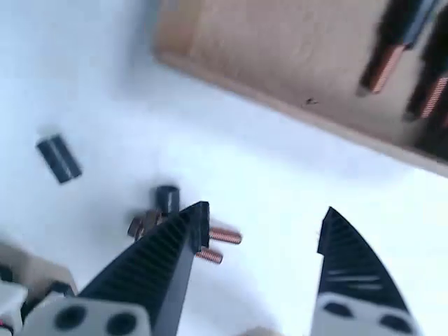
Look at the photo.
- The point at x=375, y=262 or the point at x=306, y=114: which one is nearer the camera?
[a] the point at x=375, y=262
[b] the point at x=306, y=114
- a
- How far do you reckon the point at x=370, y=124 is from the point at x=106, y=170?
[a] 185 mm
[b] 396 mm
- a
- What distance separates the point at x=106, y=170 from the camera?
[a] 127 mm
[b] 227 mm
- b
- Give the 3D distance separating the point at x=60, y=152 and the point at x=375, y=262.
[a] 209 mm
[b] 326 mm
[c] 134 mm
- a
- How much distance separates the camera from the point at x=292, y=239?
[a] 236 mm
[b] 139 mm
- a
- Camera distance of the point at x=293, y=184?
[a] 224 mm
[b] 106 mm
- a
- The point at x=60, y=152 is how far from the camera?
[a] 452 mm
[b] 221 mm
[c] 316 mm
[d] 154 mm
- b
